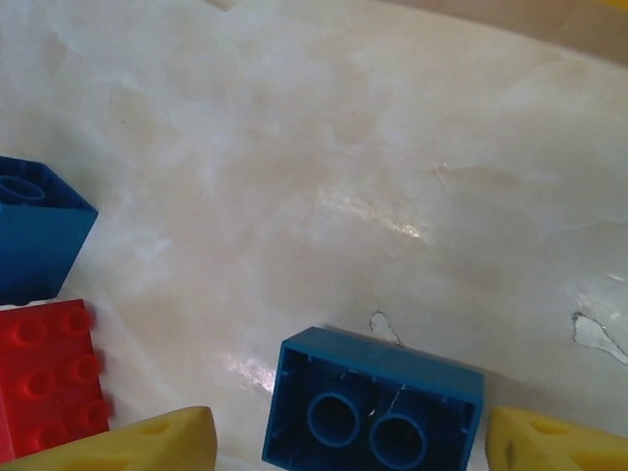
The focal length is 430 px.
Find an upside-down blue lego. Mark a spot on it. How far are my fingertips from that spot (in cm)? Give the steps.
Where the fingertips would meet: at (351, 428), depth ≈ 9.3 cm
Upside-down blue lego: at (376, 420), depth ≈ 10.0 cm
Forward = object depth − fingertip depth = 10.0 − 9.3 = 0.7 cm
Right of the fingertips ≈ 0.6 cm
Down from the fingertips ≈ 0.1 cm
Straight-line distance = √(forward² + right² + down²) = √(0.7² + 0.6² + 0.1²) = 0.9 cm
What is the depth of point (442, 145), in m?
0.111
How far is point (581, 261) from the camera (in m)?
0.103
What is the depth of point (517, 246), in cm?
10.7
